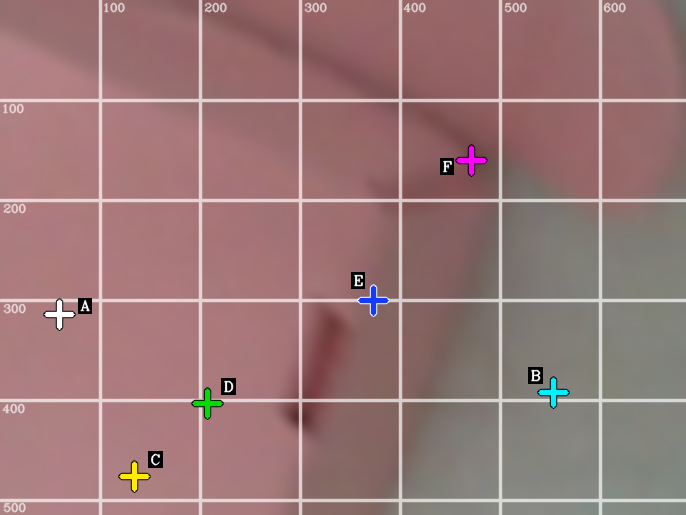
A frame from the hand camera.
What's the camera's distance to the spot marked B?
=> 0.168m.
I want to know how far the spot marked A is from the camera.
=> 0.160m.
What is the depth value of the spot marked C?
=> 0.157m.
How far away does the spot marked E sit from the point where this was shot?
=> 0.136m.
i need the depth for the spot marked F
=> 0.166m.
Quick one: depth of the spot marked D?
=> 0.147m.
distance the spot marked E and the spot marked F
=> 0.043m.
